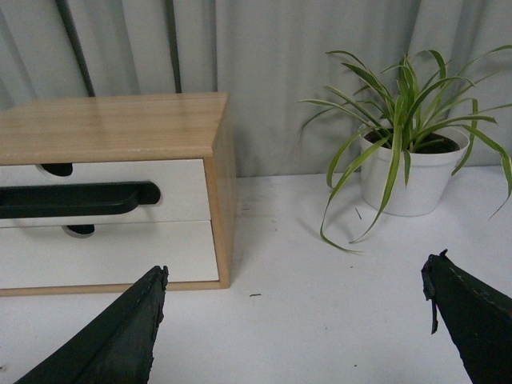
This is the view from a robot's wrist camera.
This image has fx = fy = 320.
- the drawer located at (180, 188) side-to-side offset from the jaws: left: 92 millimetres
- remaining stroke from fingertips to the drawer located at (180, 188): 230 millimetres
